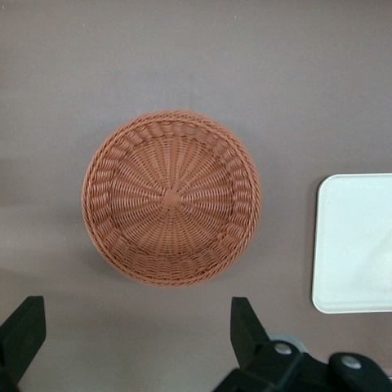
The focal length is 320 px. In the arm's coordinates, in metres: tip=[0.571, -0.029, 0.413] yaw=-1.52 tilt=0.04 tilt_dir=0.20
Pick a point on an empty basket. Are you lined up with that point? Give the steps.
Empty basket: pixel (171, 198)
Spot straight below the gripper: (157, 200)
Error right in the image ≈ 0.024 m
Error up in the image ≈ 0.004 m
Image right, in the arm's axes = (cos(yaw), sin(yaw)) = (cos(-1.52), sin(-1.52)) = (0.051, -0.999)
Image up, in the arm's axes = (-sin(yaw), cos(yaw)) = (0.999, 0.051)
Move = error right × image right + error up × image up = 0.024 × (0.051, -0.999) + 0.004 × (0.999, 0.051) = (0.005, -0.024) m
New position = tip + move = (0.571, -0.029) + (0.005, -0.024) = (0.576, -0.053) m
Length of the move = √(0.005² + (-0.024)²) = 0.025 m
Lined up (within 0.02 m)? 0.025 ≥ 0.02, so no
